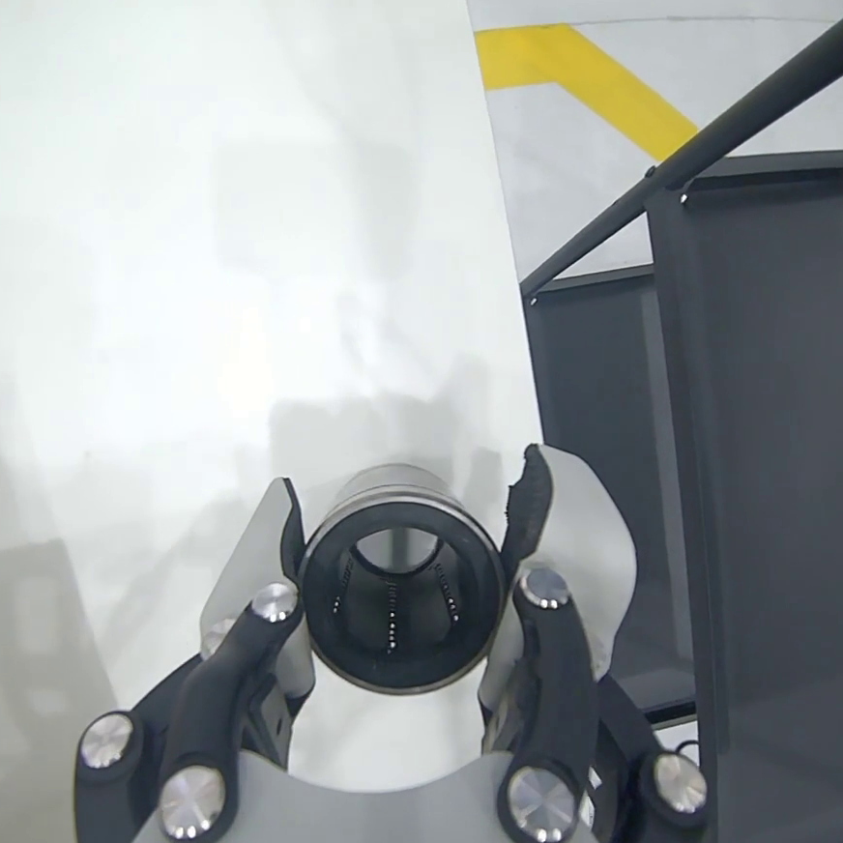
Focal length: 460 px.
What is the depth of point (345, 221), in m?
0.158
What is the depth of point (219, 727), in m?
0.068
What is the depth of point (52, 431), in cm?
16.1
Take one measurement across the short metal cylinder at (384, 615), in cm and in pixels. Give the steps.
Physical size ≈ 5.1 cm
Edge pixels: (346, 679), (456, 498)
Apparent size = sqrt((456 - 346)^2 + (679 - 498)^2) = 212 px
